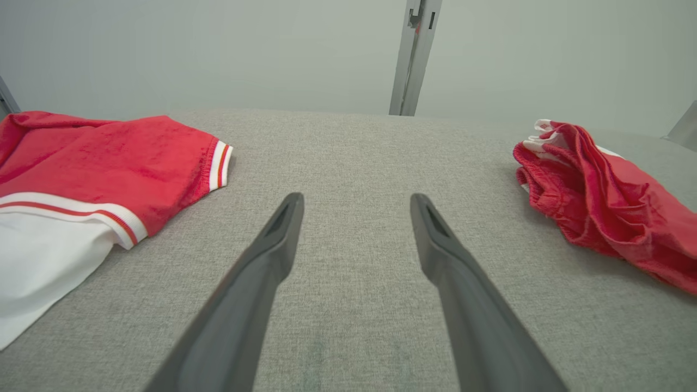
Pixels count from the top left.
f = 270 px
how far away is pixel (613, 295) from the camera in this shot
It's 19.0 centimeters away.

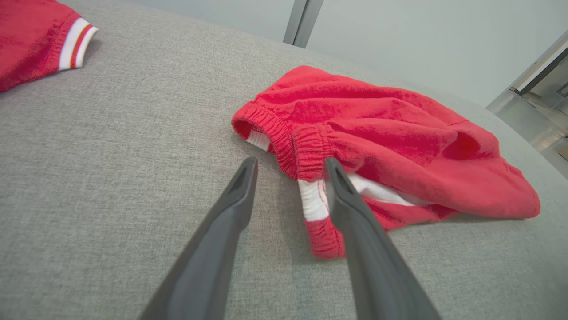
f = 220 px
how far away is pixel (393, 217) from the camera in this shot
It's 15.9 centimeters away.

